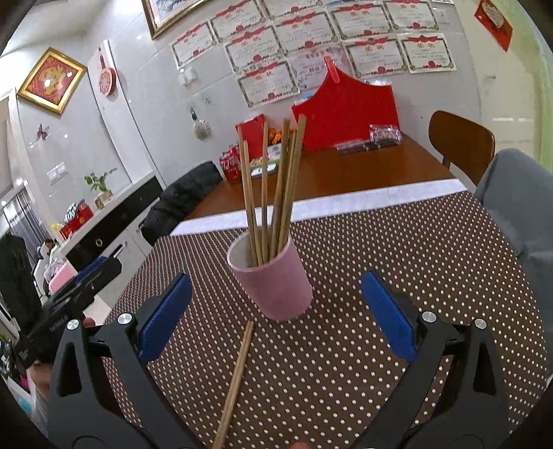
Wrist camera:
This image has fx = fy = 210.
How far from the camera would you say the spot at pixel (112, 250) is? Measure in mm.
About 960 mm
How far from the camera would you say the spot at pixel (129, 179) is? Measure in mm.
About 1415 mm
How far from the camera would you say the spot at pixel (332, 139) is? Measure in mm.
About 804 mm
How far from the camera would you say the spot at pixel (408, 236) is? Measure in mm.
About 303 mm
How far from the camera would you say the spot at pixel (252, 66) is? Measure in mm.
About 859 mm
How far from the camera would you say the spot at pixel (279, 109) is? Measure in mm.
About 963 mm
